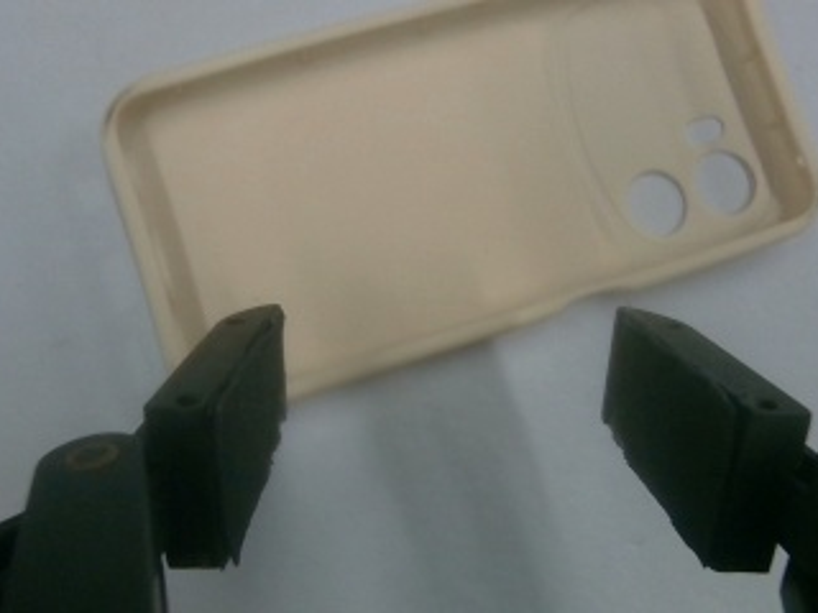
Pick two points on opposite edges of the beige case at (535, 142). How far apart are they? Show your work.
Real span ~ 18.0 cm
Edges: (140, 261), (779, 69)
Span in the image = sqrt((779 - 140)**2 + (261 - 69)**2) = 667 px
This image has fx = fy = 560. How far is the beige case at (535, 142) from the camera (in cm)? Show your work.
Depth = focal length * real span / span in the image = 560 * 18.0 / 667 = 15.1 cm
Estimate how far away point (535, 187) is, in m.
0.147
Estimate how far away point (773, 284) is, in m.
0.150
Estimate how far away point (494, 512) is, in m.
0.137
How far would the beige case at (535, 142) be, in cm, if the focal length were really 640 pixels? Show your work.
Depth = focal length * real span / span in the image = 640 * 18.0 / 667 = 17.3 cm
